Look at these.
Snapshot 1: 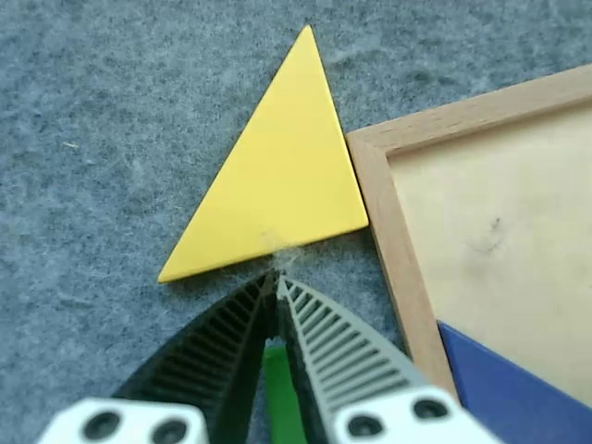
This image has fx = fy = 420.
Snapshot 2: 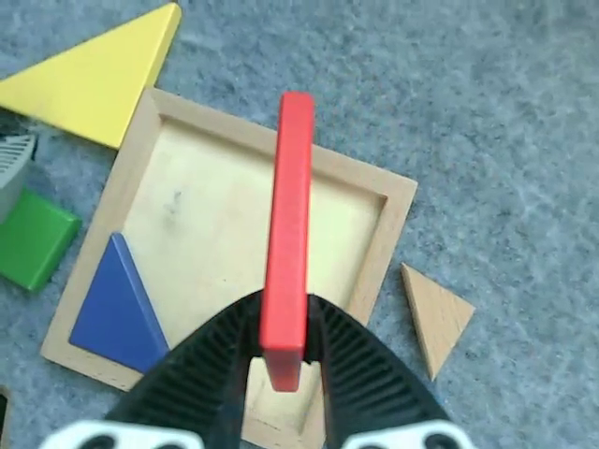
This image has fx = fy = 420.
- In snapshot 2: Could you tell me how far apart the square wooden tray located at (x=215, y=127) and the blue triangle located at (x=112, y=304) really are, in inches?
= 3.3
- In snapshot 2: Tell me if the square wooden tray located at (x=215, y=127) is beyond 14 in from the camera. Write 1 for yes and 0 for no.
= 0
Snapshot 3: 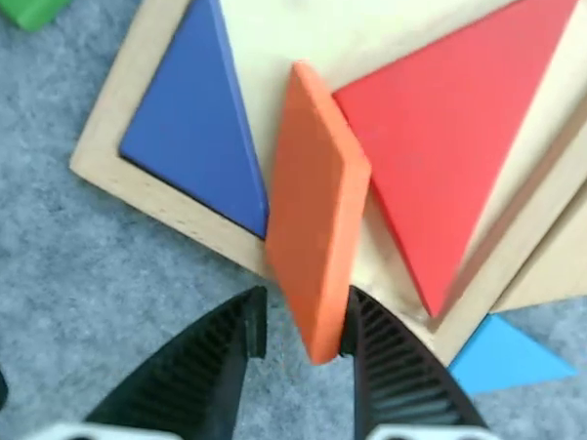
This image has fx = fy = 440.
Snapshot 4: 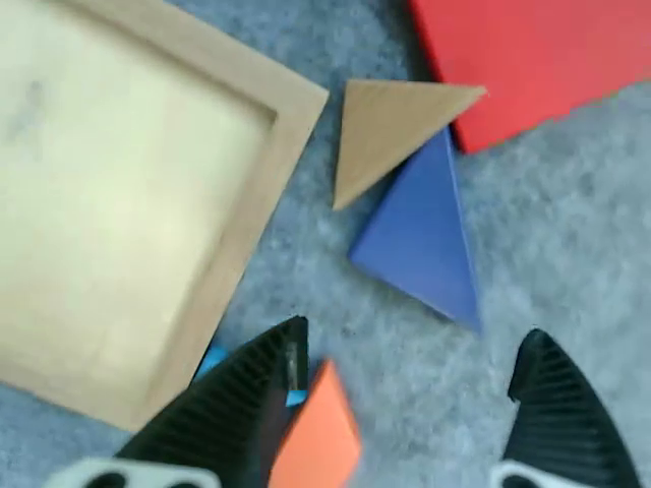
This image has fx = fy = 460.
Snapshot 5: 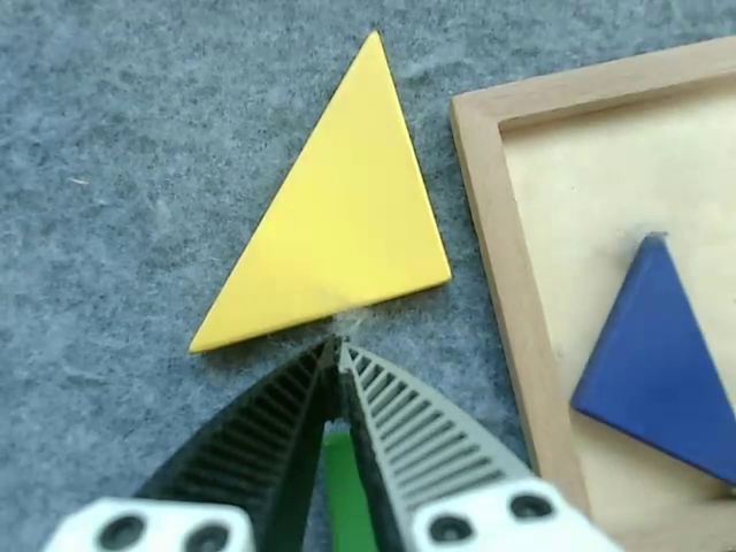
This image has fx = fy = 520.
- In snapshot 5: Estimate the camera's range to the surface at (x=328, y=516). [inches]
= 5.1
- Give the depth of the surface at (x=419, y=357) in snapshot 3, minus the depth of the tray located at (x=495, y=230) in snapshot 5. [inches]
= -1.5
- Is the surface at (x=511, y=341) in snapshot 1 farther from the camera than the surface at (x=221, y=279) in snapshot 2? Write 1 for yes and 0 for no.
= 0
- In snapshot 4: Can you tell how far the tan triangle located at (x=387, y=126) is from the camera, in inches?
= 4.6
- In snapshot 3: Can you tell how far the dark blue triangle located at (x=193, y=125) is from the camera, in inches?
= 4.4
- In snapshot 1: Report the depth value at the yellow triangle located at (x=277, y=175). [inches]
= 5.1
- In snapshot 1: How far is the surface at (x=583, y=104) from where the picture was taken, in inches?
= 5.2
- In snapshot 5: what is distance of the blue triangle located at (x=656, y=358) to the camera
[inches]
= 5.0
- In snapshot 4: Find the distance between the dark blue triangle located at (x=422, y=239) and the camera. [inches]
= 5.0
